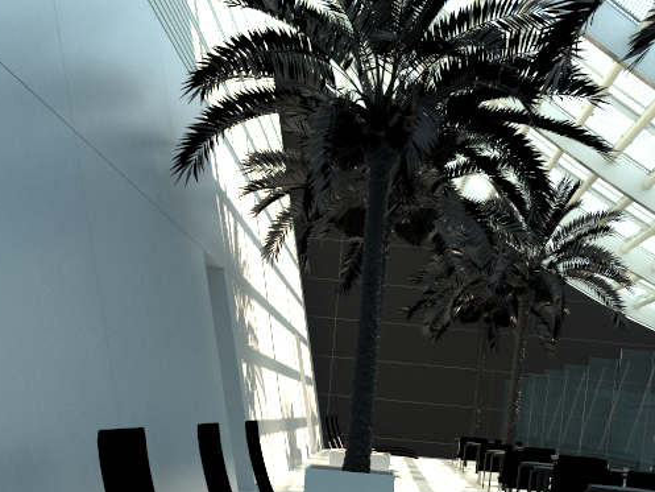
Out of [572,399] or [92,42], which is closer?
[92,42]

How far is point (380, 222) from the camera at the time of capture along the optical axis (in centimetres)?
1340

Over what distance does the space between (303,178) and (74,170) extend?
31.9 ft

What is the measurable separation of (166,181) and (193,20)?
18.9 feet

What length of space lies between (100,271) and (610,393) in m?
13.7

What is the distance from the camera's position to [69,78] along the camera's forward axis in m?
9.33

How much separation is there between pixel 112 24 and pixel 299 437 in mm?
17007

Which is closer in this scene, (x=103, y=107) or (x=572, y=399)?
(x=103, y=107)

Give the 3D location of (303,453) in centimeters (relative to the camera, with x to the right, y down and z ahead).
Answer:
(-60, 492, 2783)

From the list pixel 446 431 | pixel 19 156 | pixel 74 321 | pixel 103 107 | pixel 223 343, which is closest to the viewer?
pixel 19 156

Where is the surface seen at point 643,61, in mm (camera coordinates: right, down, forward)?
(5032, -2832, 19507)

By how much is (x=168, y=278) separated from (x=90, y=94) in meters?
2.72

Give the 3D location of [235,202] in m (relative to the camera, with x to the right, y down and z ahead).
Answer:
(-1.57, -0.69, 20.51)

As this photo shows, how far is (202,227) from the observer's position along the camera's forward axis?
15641 mm

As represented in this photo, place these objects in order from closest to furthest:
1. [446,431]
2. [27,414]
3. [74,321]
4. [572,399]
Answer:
[27,414] < [74,321] < [572,399] < [446,431]

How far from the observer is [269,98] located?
13.4 meters

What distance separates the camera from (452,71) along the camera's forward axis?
42.0ft

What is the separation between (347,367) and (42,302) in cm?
3065

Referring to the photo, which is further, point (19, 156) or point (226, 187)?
point (226, 187)

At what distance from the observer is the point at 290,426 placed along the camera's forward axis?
25052mm

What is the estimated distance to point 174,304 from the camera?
1238 cm

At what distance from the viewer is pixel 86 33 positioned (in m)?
10.3

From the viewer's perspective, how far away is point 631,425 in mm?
17919
